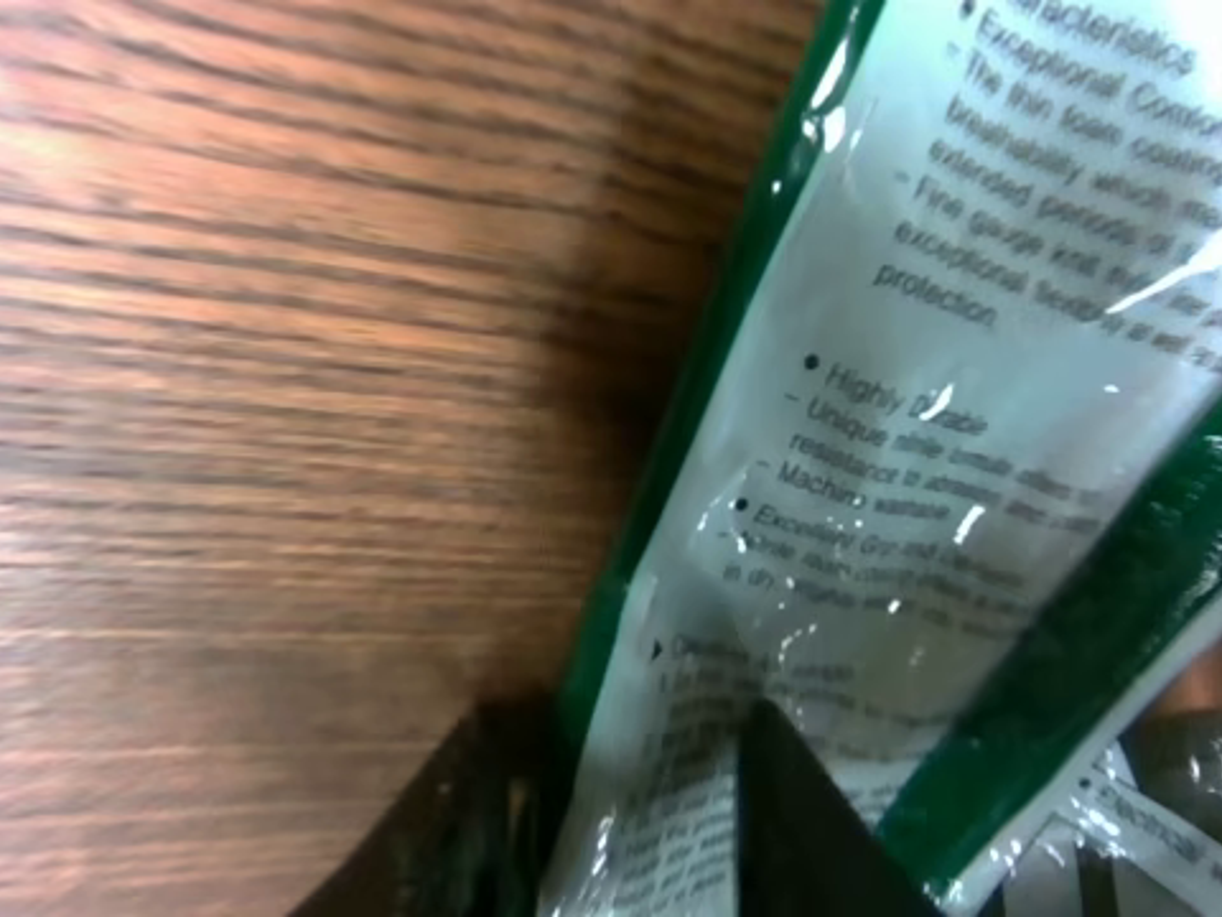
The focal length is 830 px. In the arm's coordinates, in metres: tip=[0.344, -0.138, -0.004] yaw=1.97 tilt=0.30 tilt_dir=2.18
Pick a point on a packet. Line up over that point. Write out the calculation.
Packet: at (1070, 179)
Spot straight below the gripper: (615, 753)
Offset right in the picture ≈ 0.042 m
Offset up in the picture ≈ 0.063 m
Picture right, in the arm's axes = (cos(yaw), sin(yaw)) = (cos(1.97), sin(1.97)) = (-0.389, 0.921)
Picture up, in the arm's axes = (-sin(yaw), cos(yaw)) = (-0.921, -0.389)
Move = offset right · picture right + offset up · picture up = 0.042 · (-0.389, 0.921) + 0.063 · (-0.921, -0.389) = (-0.074, 0.014) m
New position = tip + move = (0.344, -0.138) + (-0.074, 0.014) = (0.270, -0.124) m
Distance to move = √((-0.074)² + 0.014²) = 0.075 m
Already lined up (within 0.02 m)? 0.075 ≥ 0.02, so no
